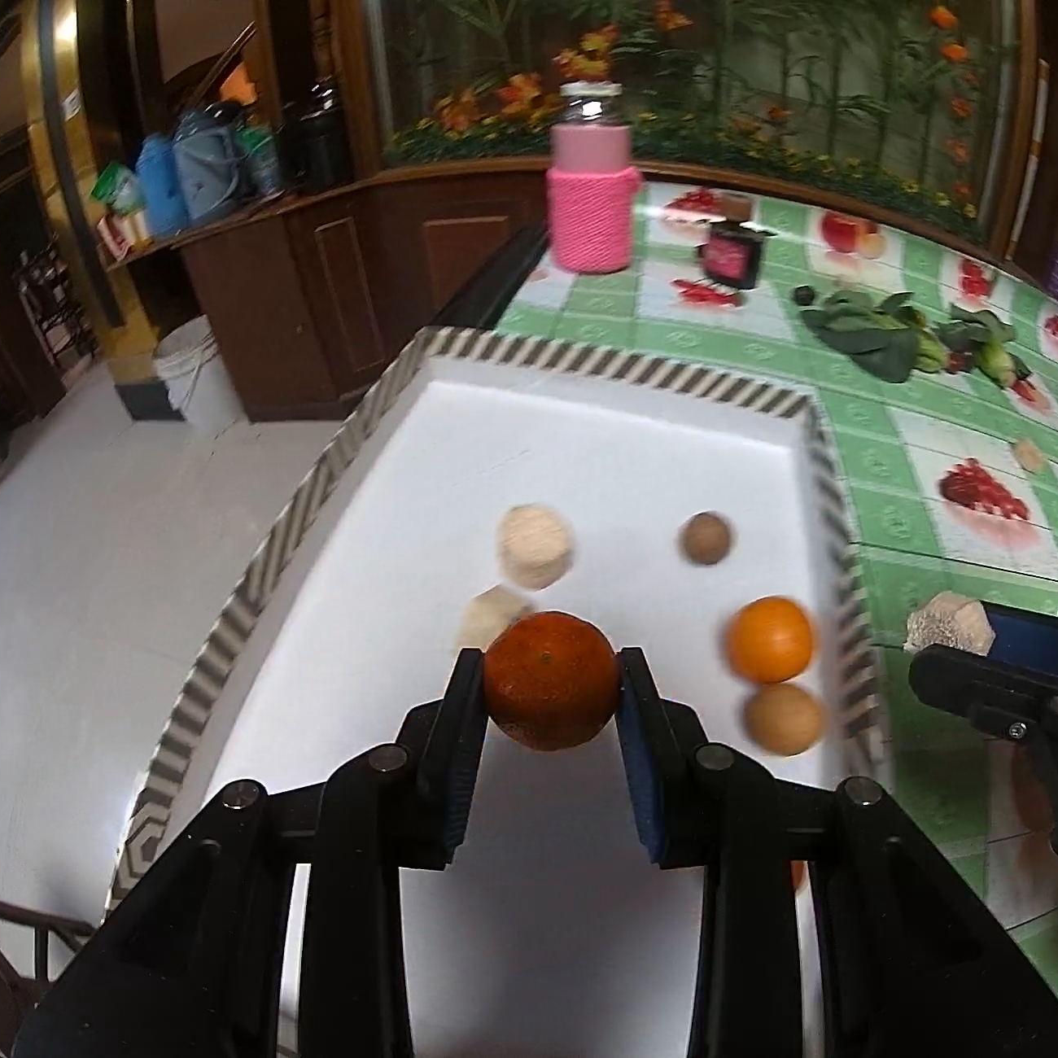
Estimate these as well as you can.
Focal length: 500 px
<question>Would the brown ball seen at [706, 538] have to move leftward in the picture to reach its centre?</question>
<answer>Yes.</answer>
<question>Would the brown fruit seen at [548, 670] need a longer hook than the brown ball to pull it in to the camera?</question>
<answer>No.</answer>
